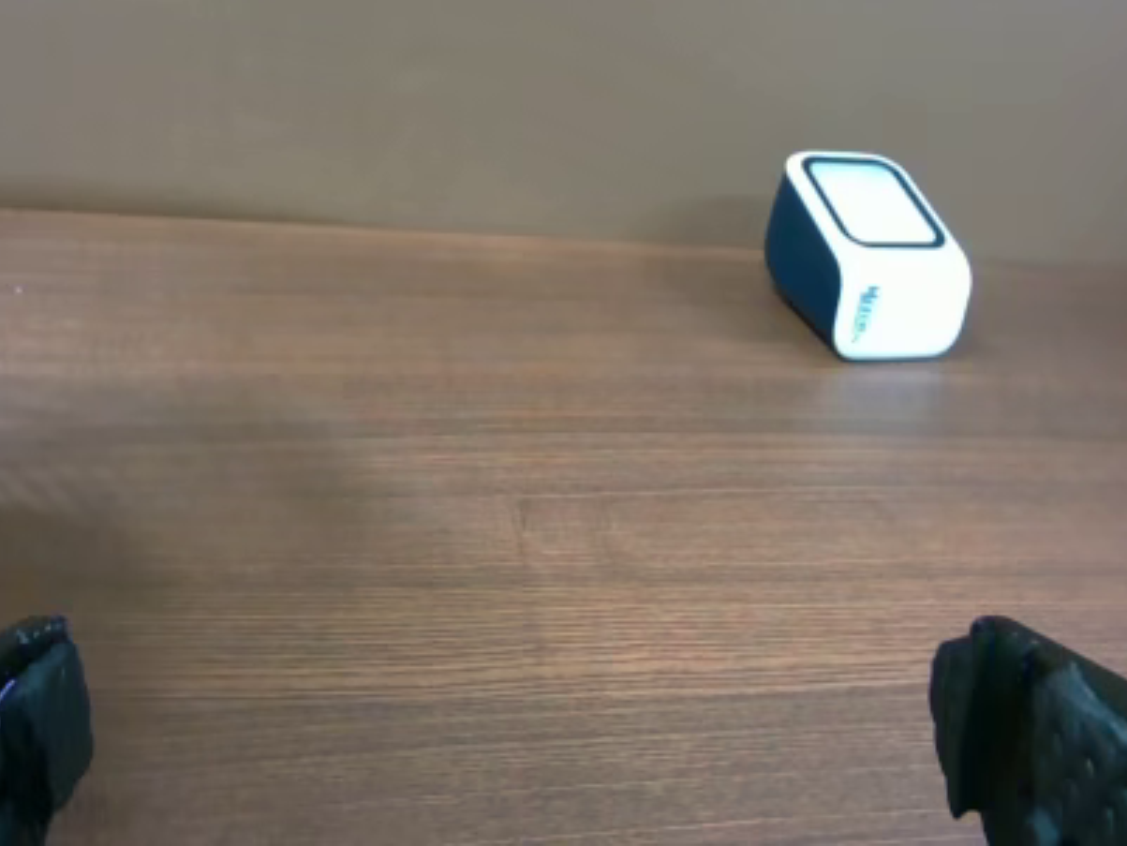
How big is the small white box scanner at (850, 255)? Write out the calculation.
True size ~ 11.7 cm
Opposite edges: (765, 255), (965, 255)
Size in the image = 965 - 765 = 200 px
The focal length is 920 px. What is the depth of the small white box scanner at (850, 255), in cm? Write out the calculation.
Distance = focal length * true size / size in the image = 920 * 11.7 / 200 = 53.8 cm
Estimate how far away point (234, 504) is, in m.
0.37
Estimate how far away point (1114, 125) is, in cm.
65.2
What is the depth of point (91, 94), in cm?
56.4
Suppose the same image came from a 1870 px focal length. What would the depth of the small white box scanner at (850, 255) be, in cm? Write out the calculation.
Distance = focal length * true size / size in the image = 1870 * 11.7 / 200 = 109.4 cm
